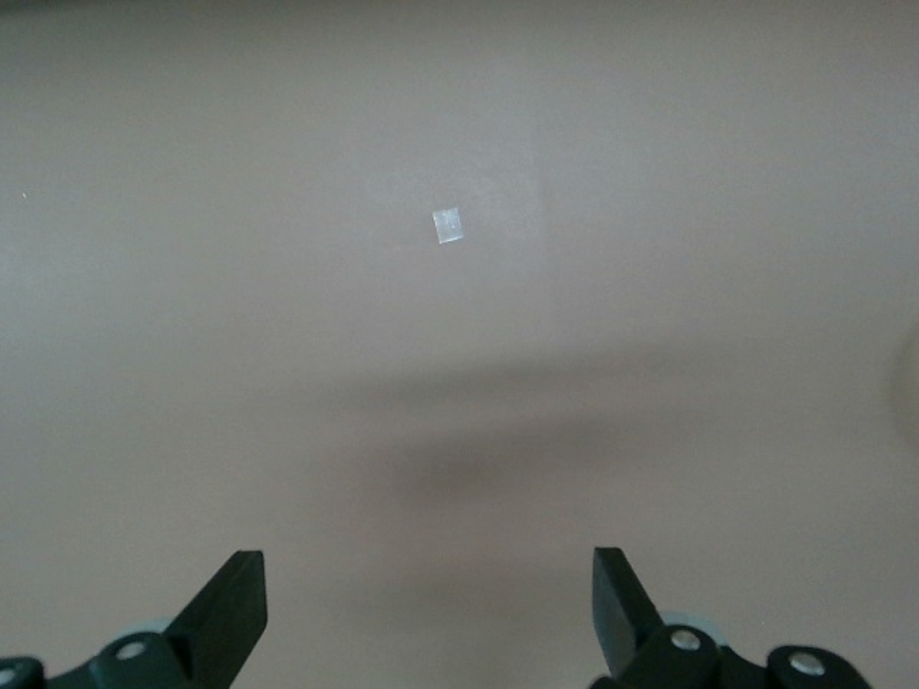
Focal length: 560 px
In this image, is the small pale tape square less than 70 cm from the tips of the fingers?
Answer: Yes.
